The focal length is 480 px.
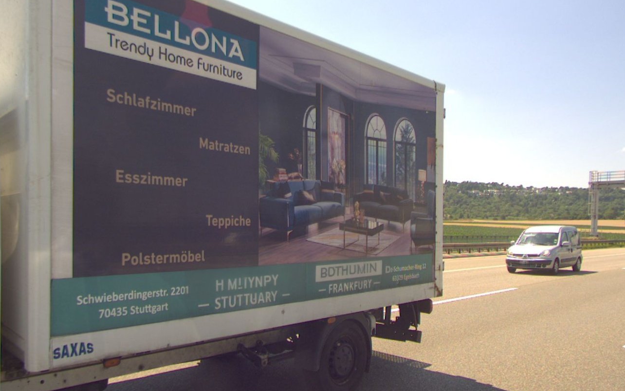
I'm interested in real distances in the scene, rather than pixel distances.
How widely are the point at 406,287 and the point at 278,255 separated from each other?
1.77 m

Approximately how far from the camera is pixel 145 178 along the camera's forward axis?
2903 millimetres

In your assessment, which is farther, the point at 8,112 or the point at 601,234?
the point at 601,234

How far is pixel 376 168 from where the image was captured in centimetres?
456

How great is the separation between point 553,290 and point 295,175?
36.7 ft

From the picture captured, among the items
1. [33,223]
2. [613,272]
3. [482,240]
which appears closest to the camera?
[33,223]

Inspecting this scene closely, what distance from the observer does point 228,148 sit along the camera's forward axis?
3.26 metres

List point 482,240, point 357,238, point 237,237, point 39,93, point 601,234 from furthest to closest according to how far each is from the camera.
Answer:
point 601,234 > point 482,240 > point 357,238 > point 237,237 > point 39,93

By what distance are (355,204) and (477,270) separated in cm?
1551

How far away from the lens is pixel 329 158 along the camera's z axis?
405 centimetres

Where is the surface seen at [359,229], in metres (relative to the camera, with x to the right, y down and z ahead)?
(0.40, 0.29, 4.33)

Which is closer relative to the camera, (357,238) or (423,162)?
(357,238)

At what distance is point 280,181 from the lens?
3.63 metres

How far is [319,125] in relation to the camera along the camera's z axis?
3.96 meters

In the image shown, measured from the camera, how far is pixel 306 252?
3.83 meters

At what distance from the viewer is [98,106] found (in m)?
2.88

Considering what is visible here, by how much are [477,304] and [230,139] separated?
836 centimetres

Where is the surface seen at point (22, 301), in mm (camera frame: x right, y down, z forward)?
(-2590, 905, 3991)

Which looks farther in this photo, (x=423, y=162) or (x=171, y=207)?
(x=423, y=162)

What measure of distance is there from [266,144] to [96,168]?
1.21 meters

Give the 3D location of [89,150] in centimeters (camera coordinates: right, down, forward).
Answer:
(-129, -25, 268)

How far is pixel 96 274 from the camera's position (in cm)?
267

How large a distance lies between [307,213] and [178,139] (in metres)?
1.25
